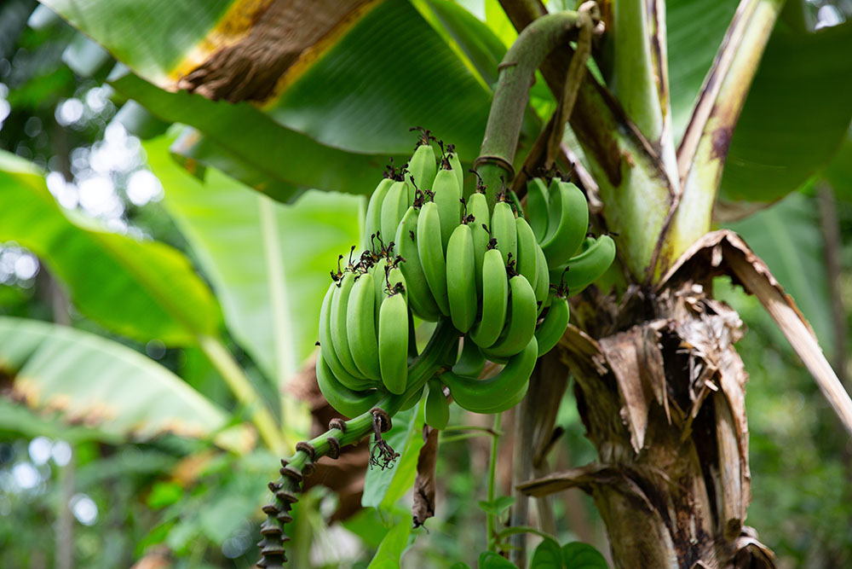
distance from camera to the single green banana at pixel (415, 269)? (Unit: feet) Number only.
4.0
Depth of the banana bunch from the viewer? (Unit: feet) Number only.
3.9
Check whether the banana bunch measures more than 1.4 feet from side to side. Reply YES or NO.
NO.
The single green banana at pixel (415, 269) length? (Unit: feet) Number only.
0.4
